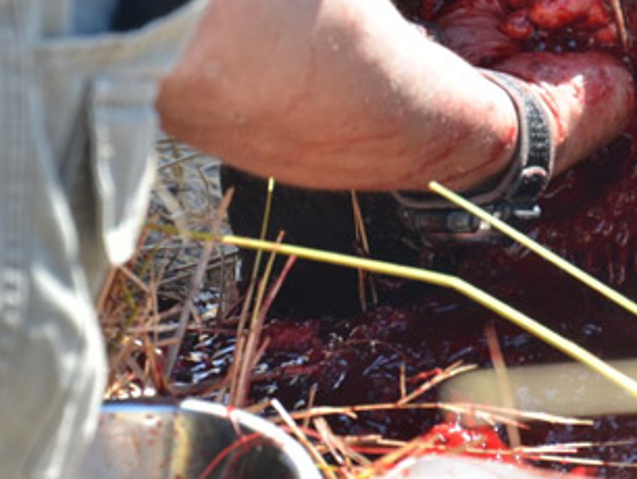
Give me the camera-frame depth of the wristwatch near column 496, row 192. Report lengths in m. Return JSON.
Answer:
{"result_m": 1.140}
